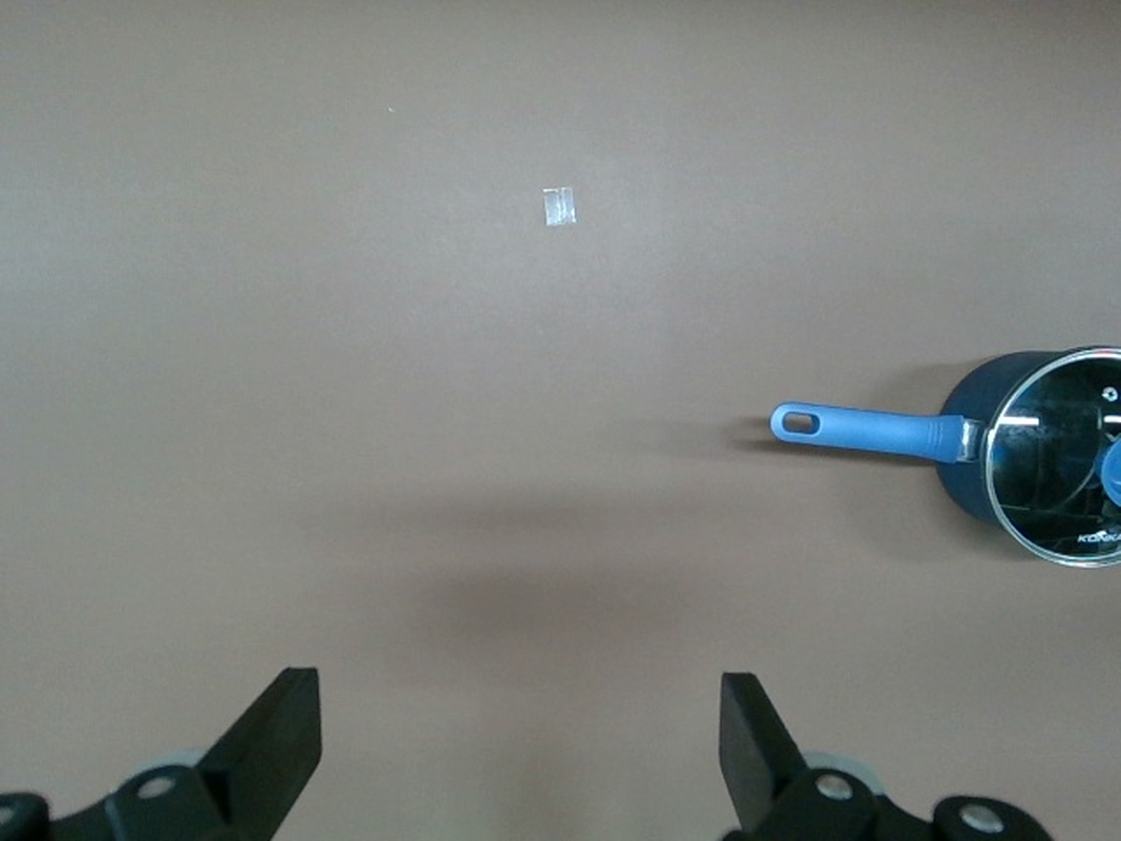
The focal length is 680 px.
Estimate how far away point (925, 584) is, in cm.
61.6
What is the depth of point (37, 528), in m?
0.605
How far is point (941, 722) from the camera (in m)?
0.633
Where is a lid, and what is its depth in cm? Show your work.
Position in the image: (1053, 437)
Edge pixels: (1053, 361), (1053, 559)
Apparent span = 559 - 361 = 198 px
Physical span ≈ 15.6 cm
Distance from the camera = focal length × physical span / apparent span = 680 × 15.6 / 198 = 53.6 cm
